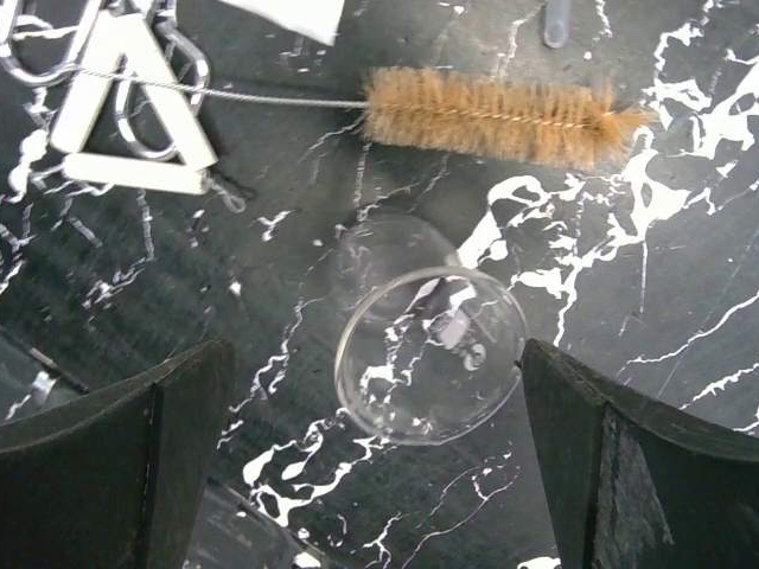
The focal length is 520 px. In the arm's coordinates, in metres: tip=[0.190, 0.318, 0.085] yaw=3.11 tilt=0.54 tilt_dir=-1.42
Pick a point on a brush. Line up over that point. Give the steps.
Brush: pixel (554, 125)
Where the gripper would land: (399, 277)
Error right in the picture ≈ 0.054 m
Error up in the picture ≈ 0.062 m
Picture right, in the arm's axes = (cos(yaw), sin(yaw)) = (cos(3.11), sin(3.11)) = (-1.000, 0.032)
Picture up, in the arm's axes = (-sin(yaw), cos(yaw)) = (-0.032, -1.000)
Move = error right × picture right + error up × picture up = 0.054 × (-1.000, 0.032) + 0.062 × (-0.032, -1.000) = (-0.056, -0.060) m
Target = tip + move = (0.190, 0.318) + (-0.056, -0.060) = (0.134, 0.258) m
Distance to move = √((-0.056)² + (-0.060)²) = 0.082 m
Lined up before the move (within 0.02 m)? 0.082 ≥ 0.02, so no
